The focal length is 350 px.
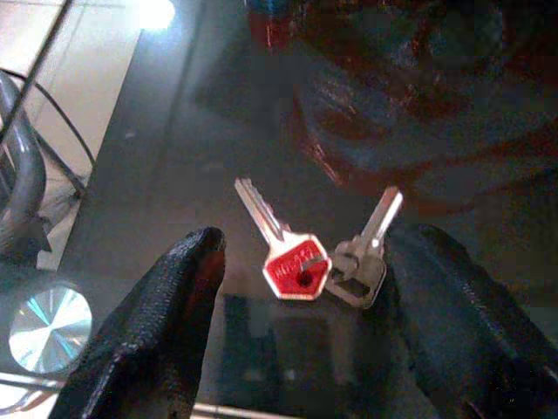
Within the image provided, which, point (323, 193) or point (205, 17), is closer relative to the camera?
point (323, 193)

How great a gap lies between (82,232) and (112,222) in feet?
0.049

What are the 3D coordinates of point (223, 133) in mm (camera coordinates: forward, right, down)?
(178, -28, -36)

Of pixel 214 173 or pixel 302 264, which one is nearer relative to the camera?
pixel 302 264

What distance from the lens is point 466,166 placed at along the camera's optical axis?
0.161 m

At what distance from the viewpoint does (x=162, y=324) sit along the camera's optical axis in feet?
0.201

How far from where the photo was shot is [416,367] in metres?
0.079

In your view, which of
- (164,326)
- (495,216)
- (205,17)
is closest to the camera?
(164,326)

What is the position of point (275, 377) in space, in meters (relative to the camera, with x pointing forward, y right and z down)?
(0.120, -0.002, 0.059)

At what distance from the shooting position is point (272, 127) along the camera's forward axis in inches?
6.97

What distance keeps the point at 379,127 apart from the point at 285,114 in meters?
0.047

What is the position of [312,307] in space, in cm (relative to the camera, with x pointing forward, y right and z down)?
(12.7, 1.2, 3.7)

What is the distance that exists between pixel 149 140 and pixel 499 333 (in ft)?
0.560

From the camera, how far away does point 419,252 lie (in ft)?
0.265

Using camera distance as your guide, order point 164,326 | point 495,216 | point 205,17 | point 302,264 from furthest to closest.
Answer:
point 205,17 → point 495,216 → point 302,264 → point 164,326

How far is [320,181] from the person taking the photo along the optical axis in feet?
0.521

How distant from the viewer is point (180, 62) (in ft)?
0.669

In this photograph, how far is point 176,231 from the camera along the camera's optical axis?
0.516ft

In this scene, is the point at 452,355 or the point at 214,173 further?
the point at 214,173

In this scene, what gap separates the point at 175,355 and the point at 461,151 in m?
0.154

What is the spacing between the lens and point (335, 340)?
0.122 m

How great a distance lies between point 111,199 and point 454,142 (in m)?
0.167

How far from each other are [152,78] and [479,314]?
0.200 m
